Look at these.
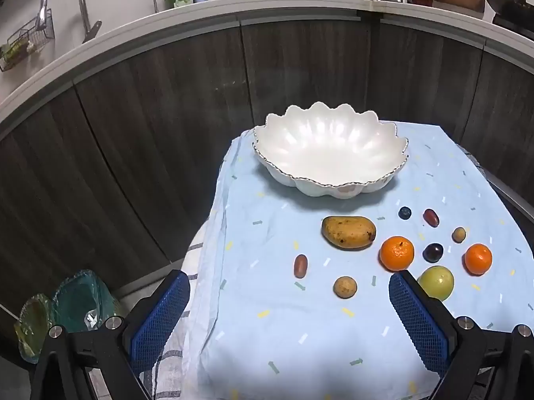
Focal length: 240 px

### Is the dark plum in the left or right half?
Right

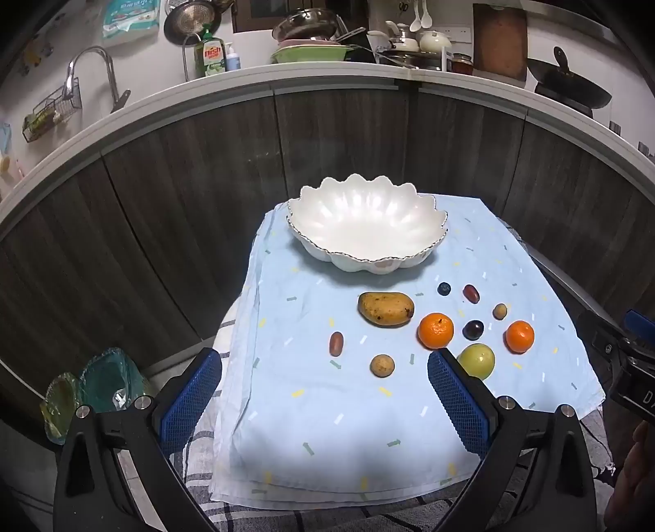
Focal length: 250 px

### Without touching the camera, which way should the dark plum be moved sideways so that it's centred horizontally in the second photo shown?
Left

